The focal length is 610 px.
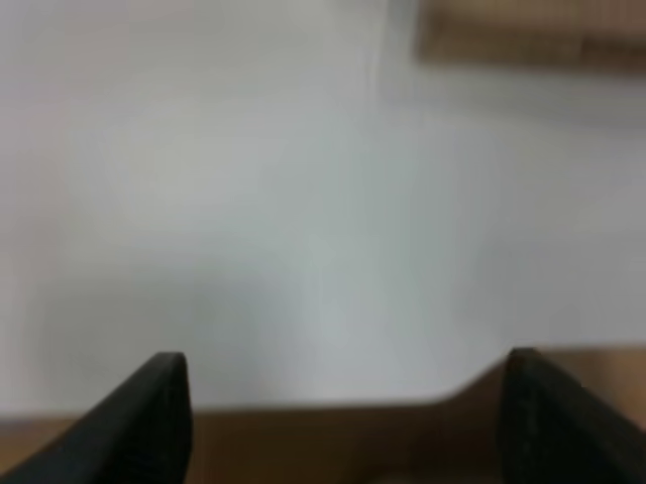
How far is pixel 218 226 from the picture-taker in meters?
0.333

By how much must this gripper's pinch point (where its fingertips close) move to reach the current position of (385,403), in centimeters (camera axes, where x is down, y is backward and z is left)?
(5.3, -20.1, -2.6)

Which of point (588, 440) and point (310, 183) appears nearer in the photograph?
point (588, 440)

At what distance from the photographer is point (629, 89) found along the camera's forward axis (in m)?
0.367

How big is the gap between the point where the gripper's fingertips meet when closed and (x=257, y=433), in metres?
0.209

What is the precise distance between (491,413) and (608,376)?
0.068 metres

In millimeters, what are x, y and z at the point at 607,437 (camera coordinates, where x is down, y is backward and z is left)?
(27, -88, -40)

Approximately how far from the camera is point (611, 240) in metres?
0.348

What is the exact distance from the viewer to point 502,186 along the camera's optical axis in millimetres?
348

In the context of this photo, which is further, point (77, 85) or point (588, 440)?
point (77, 85)

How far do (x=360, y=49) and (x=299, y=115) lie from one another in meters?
0.054

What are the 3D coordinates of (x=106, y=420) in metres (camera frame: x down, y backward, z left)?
(0.026, -0.093, 0.034)

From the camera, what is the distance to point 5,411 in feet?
1.028

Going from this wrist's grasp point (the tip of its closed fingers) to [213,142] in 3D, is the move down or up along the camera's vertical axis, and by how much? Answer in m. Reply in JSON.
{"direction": "up", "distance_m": 0.087}

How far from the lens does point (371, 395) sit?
1.065 ft

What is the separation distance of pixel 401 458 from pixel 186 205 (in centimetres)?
17.6

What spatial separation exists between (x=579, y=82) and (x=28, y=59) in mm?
314

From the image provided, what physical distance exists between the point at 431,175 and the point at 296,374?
0.437 ft

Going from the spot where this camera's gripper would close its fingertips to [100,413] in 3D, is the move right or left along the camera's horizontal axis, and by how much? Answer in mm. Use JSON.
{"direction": "left", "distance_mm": 39}

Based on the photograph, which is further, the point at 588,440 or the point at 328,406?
the point at 328,406

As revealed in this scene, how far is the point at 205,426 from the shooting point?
31.7 cm

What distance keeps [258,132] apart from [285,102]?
0.076 feet

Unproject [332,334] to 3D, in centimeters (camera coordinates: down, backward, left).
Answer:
(4.7, -32.8, -0.2)

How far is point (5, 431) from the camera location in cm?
31.2

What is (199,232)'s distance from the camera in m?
0.332
